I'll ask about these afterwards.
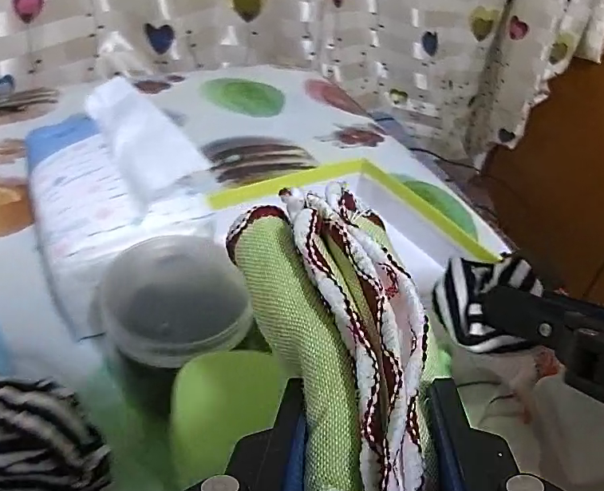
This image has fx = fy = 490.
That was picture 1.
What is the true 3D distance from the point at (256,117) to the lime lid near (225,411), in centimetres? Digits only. 36.0
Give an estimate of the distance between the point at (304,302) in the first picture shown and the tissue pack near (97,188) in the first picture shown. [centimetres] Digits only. 16.4
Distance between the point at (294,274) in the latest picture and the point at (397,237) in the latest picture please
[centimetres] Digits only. 24.4
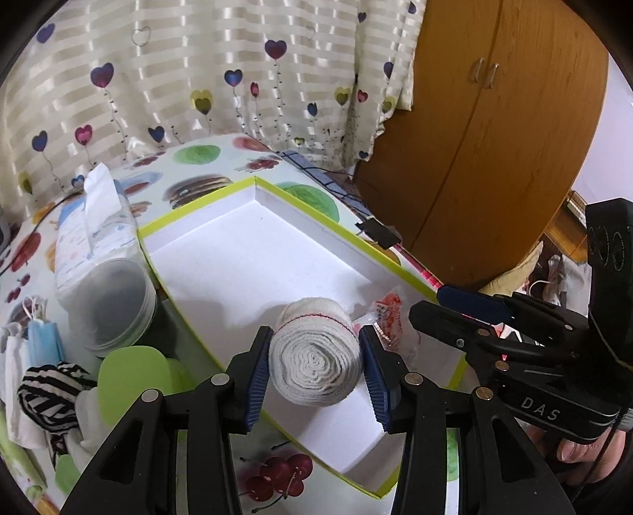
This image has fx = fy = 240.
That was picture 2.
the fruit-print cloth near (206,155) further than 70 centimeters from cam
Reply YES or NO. NO
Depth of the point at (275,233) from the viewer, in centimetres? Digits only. 25.2
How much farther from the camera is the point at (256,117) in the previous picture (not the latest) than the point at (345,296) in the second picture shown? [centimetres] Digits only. 26.1
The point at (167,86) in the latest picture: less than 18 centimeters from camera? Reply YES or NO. NO
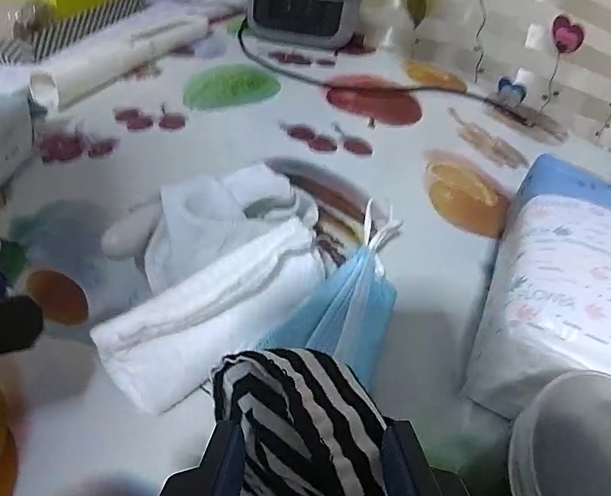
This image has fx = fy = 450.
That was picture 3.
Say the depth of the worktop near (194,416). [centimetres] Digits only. 16.9
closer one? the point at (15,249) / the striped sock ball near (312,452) striped sock ball near (312,452)
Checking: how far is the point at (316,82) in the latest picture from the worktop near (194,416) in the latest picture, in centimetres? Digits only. 32.0
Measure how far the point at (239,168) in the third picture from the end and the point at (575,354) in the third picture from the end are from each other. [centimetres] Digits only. 31.9
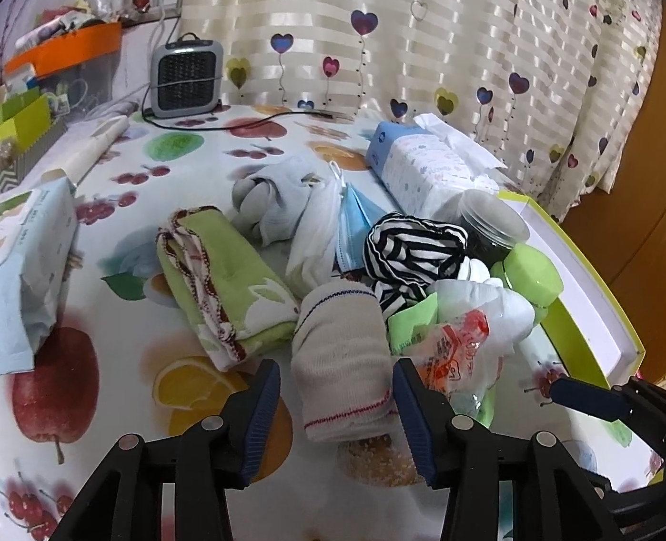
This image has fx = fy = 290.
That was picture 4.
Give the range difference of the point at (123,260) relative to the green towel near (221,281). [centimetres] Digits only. 3.3
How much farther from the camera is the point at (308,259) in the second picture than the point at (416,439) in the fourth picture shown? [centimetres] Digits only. 15.8
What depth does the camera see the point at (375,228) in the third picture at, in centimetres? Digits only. 25.6
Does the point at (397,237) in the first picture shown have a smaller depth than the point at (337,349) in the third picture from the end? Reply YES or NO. NO
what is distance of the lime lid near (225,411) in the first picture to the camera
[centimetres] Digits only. 16.3
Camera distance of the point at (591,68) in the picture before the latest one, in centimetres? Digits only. 45.7
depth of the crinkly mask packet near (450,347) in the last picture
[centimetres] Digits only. 12.3
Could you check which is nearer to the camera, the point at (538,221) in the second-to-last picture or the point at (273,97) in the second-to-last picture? point at (538,221) in the second-to-last picture
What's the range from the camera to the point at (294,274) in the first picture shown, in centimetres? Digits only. 12.0
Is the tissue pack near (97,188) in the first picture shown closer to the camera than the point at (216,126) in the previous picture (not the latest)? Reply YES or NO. YES
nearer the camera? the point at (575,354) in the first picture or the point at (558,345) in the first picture point at (575,354) in the first picture
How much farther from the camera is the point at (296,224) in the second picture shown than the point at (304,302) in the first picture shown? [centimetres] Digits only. 14.3
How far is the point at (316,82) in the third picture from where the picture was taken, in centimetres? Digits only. 39.6
